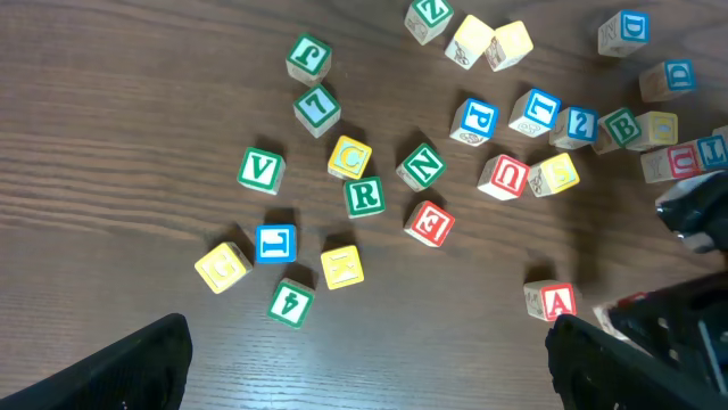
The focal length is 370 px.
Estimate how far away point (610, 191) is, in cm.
37.1
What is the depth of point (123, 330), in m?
0.308
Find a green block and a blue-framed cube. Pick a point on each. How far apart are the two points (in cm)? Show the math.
Green block: at (362, 189), depth ≈ 31.2 cm
Blue-framed cube: at (274, 235), depth ≈ 30.0 cm
Offset in the image plane ≈ 8.0 cm
Depth offset = 31.2 - 30.0 = 1.2 cm
Straight-line distance = √(offset in the image plane² + depth offset²) = √(8.0² + 1.2²) = 8.1 cm
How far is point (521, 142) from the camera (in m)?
0.365
